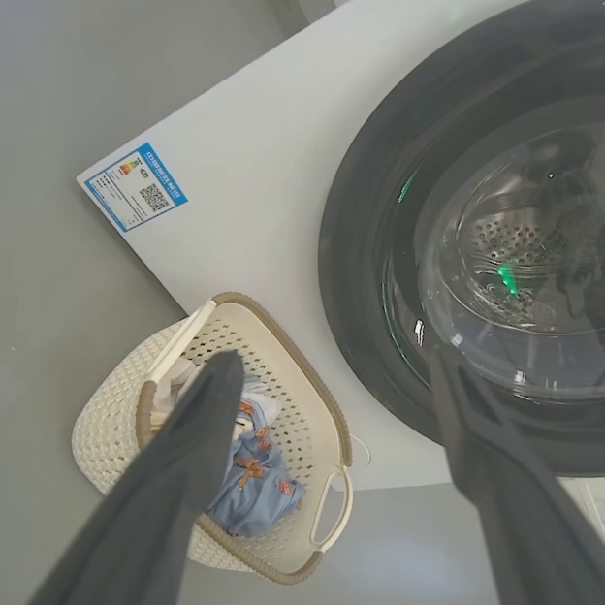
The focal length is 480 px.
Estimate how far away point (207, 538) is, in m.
0.409
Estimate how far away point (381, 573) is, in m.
0.835
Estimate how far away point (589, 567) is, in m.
0.058
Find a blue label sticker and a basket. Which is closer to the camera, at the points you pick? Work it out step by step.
Blue label sticker: pixel (136, 188), depth ≈ 47.6 cm
Basket: pixel (230, 324), depth ≈ 52.8 cm
Depths: 47.6 < 52.8
Answer: blue label sticker
